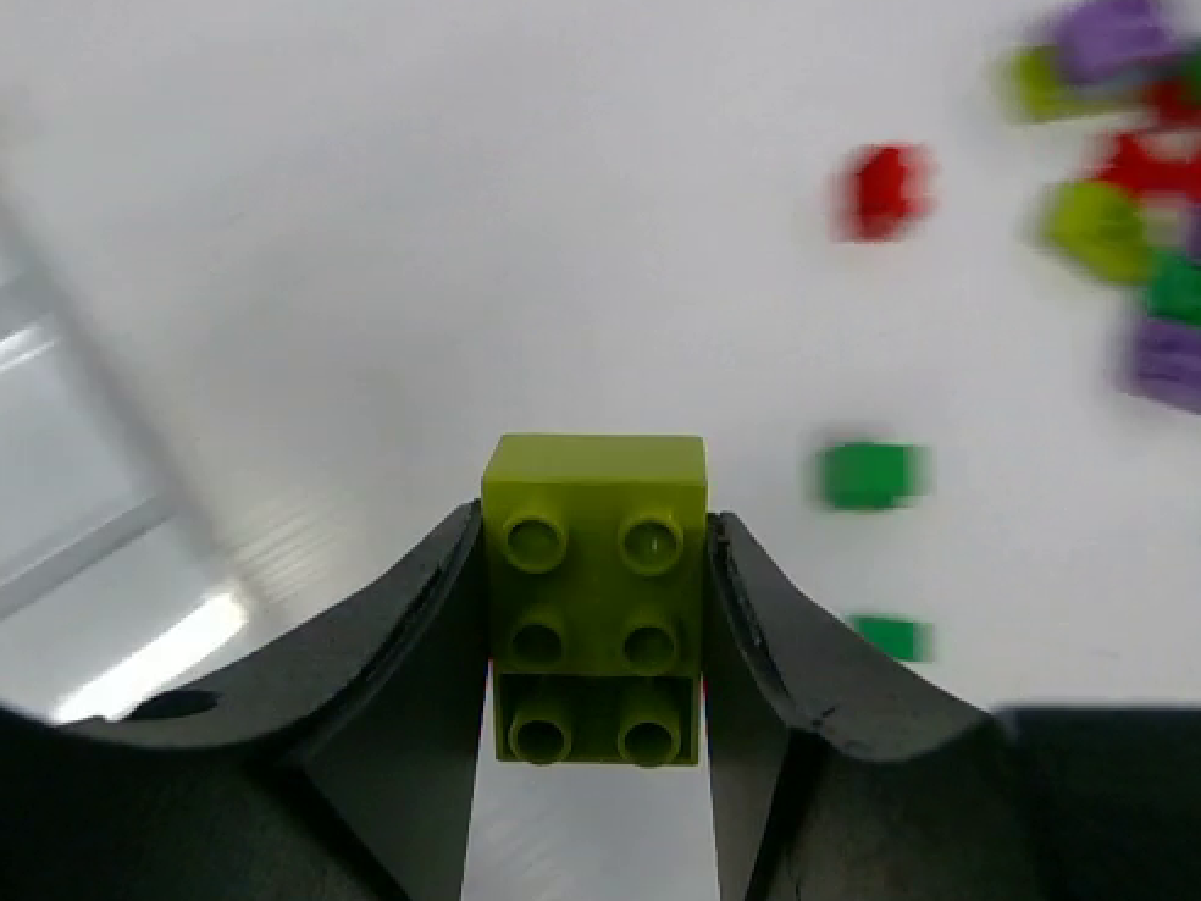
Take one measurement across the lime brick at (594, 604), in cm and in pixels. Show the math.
Actual size ~ 4.9 cm
Edge pixels: (594, 435), (594, 763)
Size in the image = 763 - 435 = 328 px
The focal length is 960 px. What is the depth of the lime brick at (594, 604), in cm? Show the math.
Depth = focal length * actual size / size in the image = 960 * 4.9 / 328 = 14.3 cm
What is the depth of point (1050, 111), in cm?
45.6
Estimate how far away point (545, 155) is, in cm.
38.7
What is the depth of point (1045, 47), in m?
0.448
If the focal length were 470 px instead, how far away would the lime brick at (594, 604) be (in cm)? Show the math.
Depth = focal length * actual size / size in the image = 470 * 4.9 / 328 = 7.0 cm
